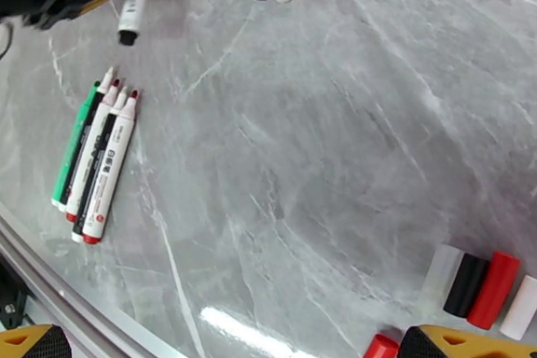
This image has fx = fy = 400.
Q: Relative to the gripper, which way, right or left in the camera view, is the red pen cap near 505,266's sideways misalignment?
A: Right.
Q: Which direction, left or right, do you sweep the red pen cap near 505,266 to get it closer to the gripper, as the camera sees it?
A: Left.
